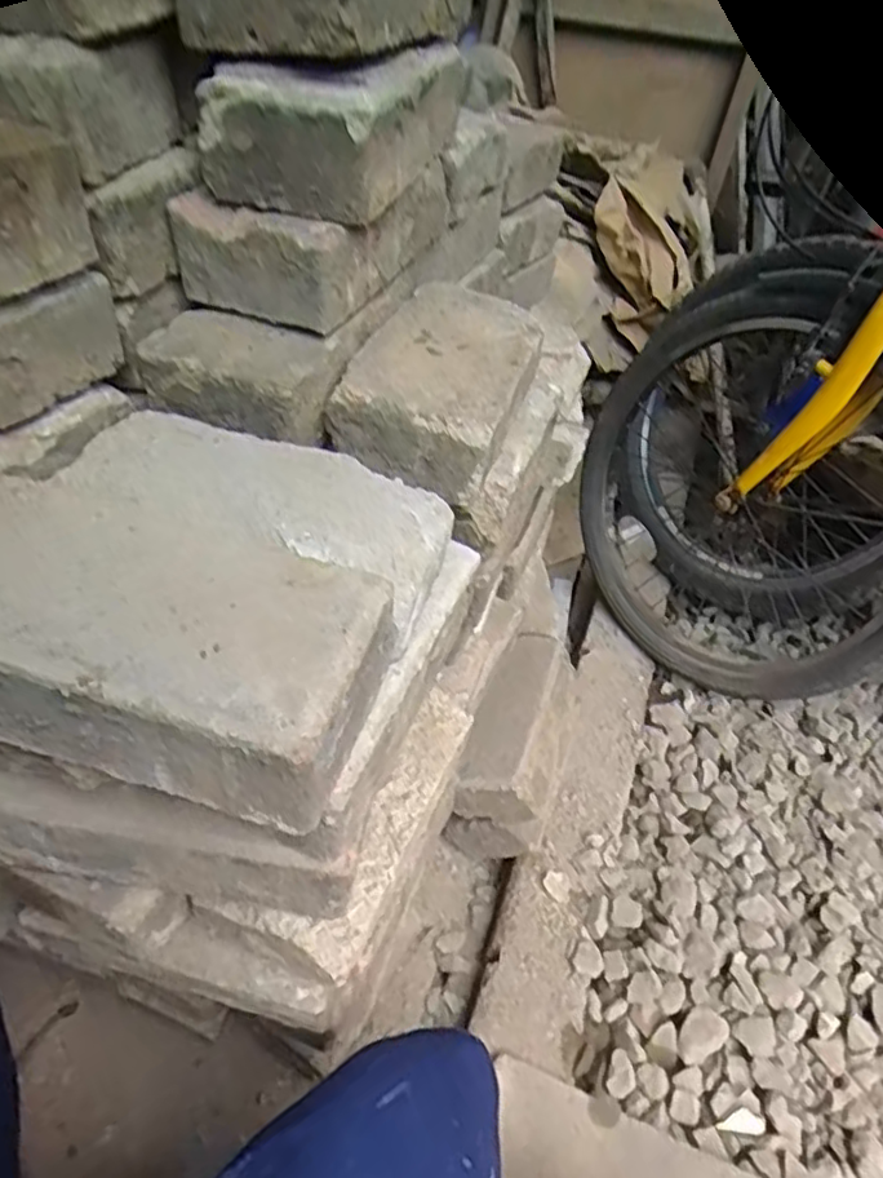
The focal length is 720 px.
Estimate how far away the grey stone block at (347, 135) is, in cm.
45.9
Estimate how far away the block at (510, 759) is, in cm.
80.3
